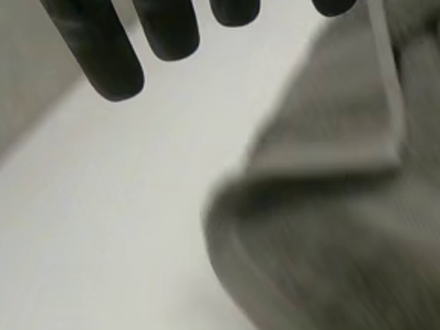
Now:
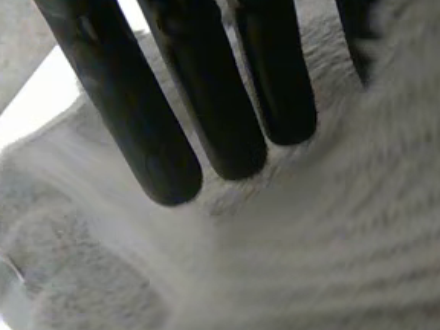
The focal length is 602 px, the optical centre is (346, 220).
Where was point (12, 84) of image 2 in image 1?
[45, 93]
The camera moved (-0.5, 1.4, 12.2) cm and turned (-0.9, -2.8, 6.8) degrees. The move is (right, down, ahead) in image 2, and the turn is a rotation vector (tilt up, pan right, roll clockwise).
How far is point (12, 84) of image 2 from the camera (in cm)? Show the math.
In image 1: (45, 93)
Lens distortion: small
Without the rotation = (45, 93) rotated by (0.9, 2.8, -6.8) degrees = (67, 120)
Parallax in x = 67 - 12 = 55 px
Pixels from centre = 67 - 346 = -279 px
Depth = (focal length × move right - pixels from centre × move ahead) / parallax = (602 × (-0.5) - (-279) × 12.2) / 55 = (-301 - (-3403.8)) / 55 = 3102.8 / 55 = 56.4 cm
